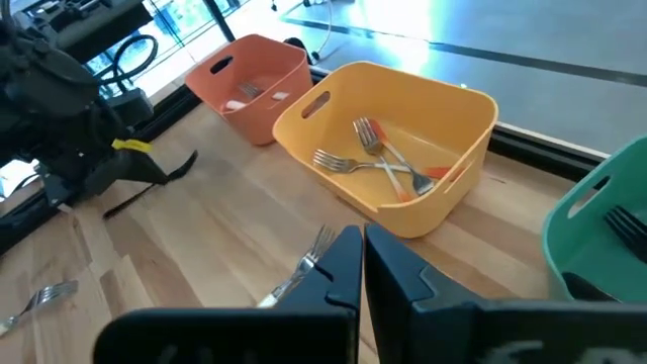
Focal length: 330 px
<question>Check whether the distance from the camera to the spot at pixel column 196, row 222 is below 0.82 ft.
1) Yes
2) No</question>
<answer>2)</answer>
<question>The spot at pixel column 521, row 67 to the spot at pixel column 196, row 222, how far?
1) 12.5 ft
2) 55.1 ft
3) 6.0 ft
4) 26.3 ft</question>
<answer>3)</answer>
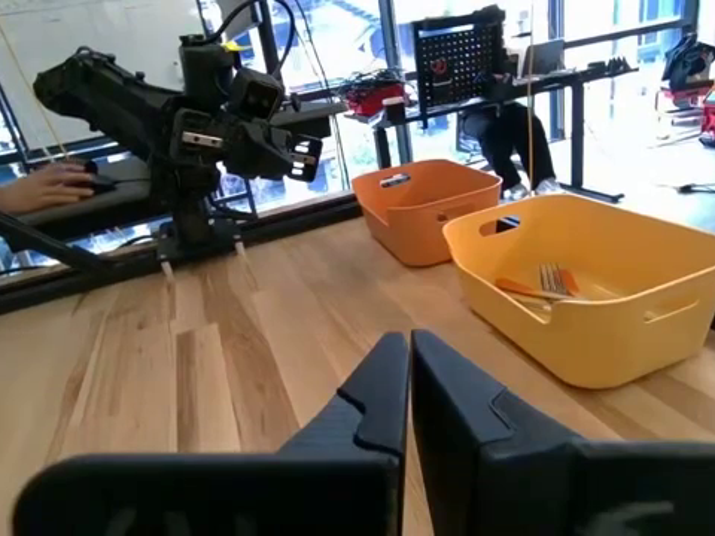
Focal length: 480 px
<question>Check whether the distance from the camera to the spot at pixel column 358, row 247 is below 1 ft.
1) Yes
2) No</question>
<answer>2)</answer>
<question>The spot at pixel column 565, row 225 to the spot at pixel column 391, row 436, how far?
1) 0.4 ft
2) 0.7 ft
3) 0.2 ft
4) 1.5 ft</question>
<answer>4)</answer>
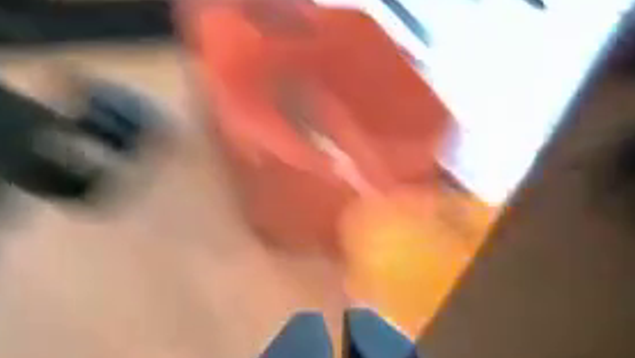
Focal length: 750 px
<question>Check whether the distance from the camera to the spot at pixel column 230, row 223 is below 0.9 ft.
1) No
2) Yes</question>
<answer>1)</answer>
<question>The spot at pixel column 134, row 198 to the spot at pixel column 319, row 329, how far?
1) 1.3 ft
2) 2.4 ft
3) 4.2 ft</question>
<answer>1)</answer>
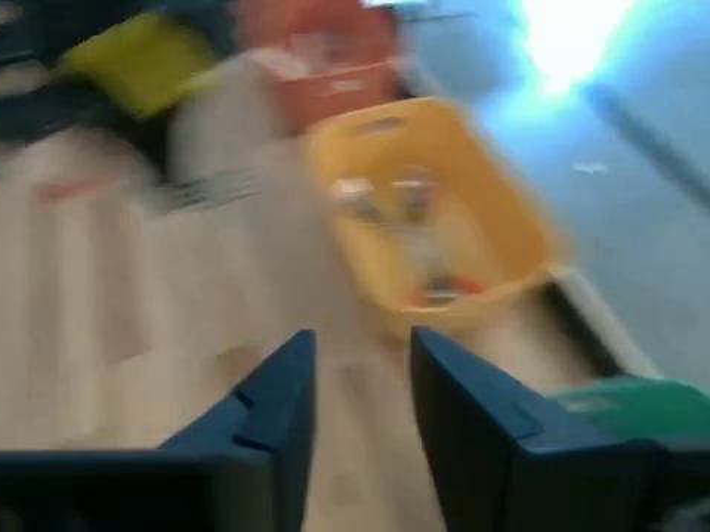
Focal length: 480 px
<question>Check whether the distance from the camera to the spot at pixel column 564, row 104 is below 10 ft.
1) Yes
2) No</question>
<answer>1)</answer>
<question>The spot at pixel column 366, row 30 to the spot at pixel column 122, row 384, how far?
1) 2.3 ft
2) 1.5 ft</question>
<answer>2)</answer>
